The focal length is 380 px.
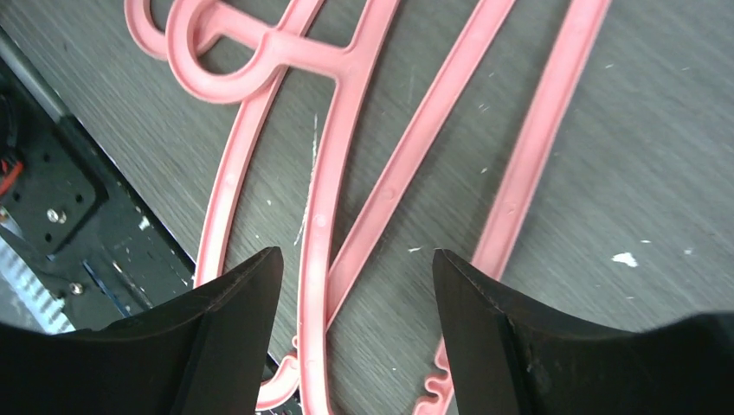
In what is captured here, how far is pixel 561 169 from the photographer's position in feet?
0.631

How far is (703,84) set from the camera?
6.93 inches

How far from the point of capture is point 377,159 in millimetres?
215

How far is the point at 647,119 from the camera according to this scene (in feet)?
0.597

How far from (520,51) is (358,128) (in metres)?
0.095

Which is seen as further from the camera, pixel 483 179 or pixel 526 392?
pixel 483 179

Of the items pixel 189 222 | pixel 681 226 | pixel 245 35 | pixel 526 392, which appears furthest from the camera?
pixel 189 222

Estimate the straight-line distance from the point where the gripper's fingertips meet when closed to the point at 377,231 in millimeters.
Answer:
65

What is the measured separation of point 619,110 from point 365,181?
134 mm

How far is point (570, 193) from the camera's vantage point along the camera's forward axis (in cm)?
19.2

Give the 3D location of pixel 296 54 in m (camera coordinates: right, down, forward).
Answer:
(-0.038, -0.090, 0.212)

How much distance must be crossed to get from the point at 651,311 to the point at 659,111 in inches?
3.91

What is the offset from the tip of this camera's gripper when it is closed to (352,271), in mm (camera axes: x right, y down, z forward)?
(-3, 17, 69)

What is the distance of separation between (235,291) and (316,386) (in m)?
0.148

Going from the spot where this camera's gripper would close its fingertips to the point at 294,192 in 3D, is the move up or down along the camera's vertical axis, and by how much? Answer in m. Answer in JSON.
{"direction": "up", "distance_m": 0.030}

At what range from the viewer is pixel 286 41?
21.2cm

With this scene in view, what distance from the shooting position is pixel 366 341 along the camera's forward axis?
0.221 metres

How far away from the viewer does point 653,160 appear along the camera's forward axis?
182 millimetres

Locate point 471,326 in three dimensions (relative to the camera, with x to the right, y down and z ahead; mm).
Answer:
(29, 30, 99)

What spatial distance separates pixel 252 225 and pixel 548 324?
0.194 metres

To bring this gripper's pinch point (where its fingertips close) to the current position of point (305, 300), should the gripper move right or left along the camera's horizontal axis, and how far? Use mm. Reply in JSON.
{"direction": "left", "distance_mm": 31}

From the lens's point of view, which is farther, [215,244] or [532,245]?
[215,244]

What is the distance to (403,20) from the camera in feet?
0.681

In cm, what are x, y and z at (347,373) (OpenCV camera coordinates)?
(-0.9, 9.7, 22.5)

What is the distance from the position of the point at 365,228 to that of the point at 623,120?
14.3 cm

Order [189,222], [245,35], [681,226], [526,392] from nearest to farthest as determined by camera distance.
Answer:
[526,392]
[681,226]
[245,35]
[189,222]

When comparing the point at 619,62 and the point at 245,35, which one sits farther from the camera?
the point at 245,35
